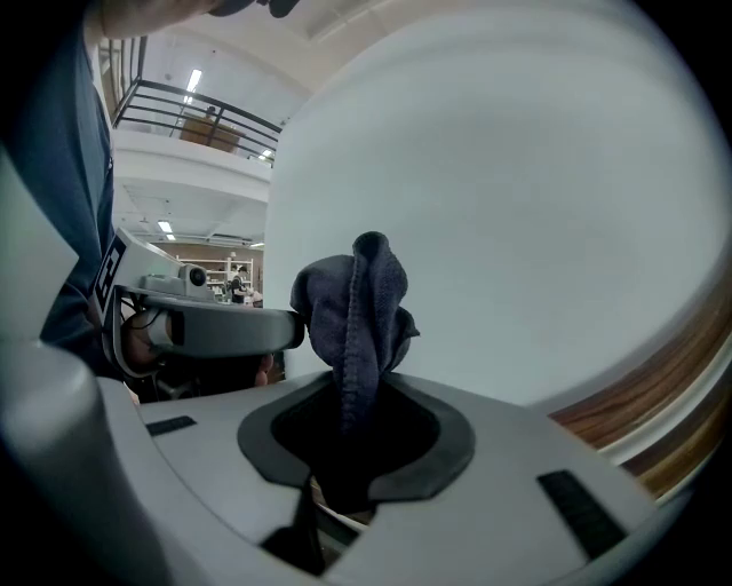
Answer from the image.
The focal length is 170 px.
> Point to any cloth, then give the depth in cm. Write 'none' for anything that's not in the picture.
<356, 316>, 8.7 cm
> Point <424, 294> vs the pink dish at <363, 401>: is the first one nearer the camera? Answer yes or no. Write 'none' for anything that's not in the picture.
none
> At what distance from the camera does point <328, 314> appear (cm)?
9.3
